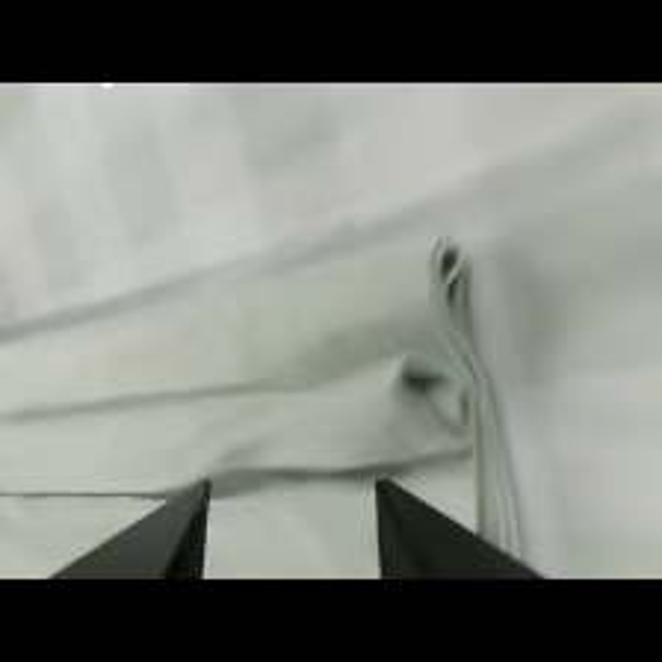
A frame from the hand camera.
(1) How much extra distance from the camera does the spot at pixel [297, 459] have compared with the spot at pixel [382, 379] in m?
Solution: 0.033
(2) In this image, which is closer: the spot at pixel [140, 406] or the spot at pixel [196, 155]?
Solution: spot at pixel [196, 155]
(3) i need the depth for the spot at pixel [329, 270]
In m, please.
Solution: 0.215
(4) How far away does the spot at pixel [161, 391] sit from the point where this was shot in m?
Solution: 0.298
